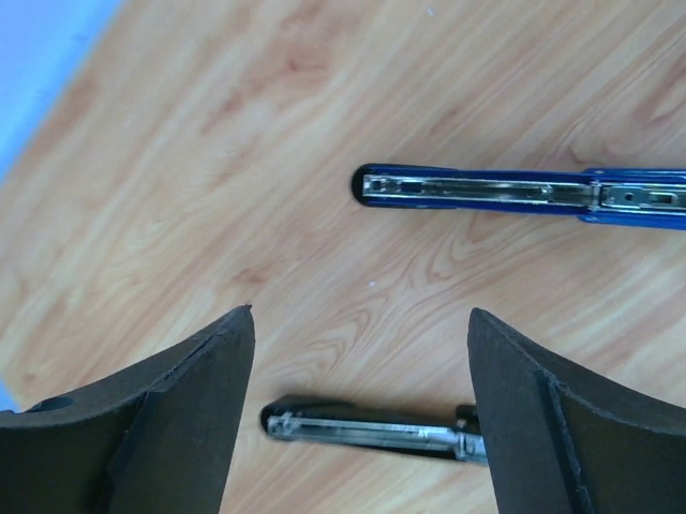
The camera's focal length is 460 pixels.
Prompt: In this picture, how far from the camera is pixel (540, 404)? Answer in a sentence.
Response: That's 8.7 centimetres.

Prompt: In this picture, how far from the camera is pixel (70, 303)? Answer in a sentence.
Response: That's 42.8 centimetres.

Prompt: In this picture, how far from the camera is pixel (547, 200)? Answer in a sentence.
Response: That's 24.7 centimetres.

Prompt: In this picture, how far from the camera is pixel (286, 125)? Answer in a sentence.
Response: That's 33.8 centimetres.

Prompt: In this picture, how far from the camera is pixel (539, 178)? Answer in a sentence.
Response: That's 24.8 centimetres.

Prompt: In this picture, how far from the camera is pixel (532, 478)? Answer in a sentence.
Response: That's 9.1 centimetres.

Prompt: If I drew a straight line from pixel (70, 303) to pixel (46, 194), how long would it be? Answer in a sentence.
Response: It's about 10.1 centimetres.

Prompt: If I drew a straight line from pixel (540, 404) to pixel (547, 200), how long would it be? Tell me briefly.
Response: Around 18.6 centimetres.

